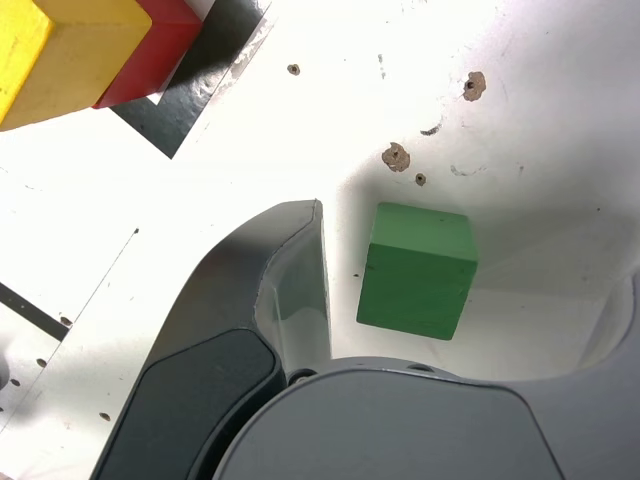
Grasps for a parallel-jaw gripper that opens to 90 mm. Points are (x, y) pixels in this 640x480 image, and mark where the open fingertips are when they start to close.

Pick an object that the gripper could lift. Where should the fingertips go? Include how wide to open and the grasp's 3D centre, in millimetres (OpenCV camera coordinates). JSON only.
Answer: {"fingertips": [[345, 242], [483, 268]], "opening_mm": 63, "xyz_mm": [44, 7, 178]}

